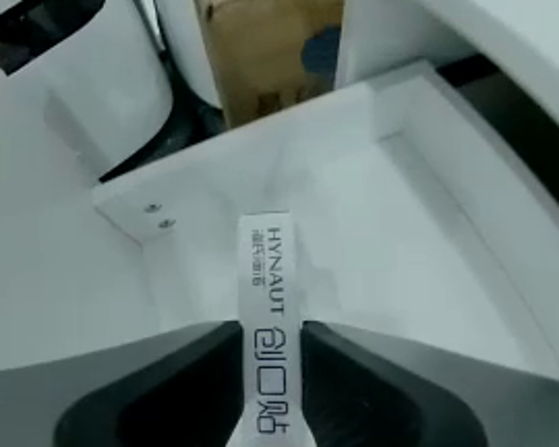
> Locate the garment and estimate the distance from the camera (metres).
not in the image
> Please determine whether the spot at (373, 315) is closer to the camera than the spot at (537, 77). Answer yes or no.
no
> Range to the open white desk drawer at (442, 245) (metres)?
0.251
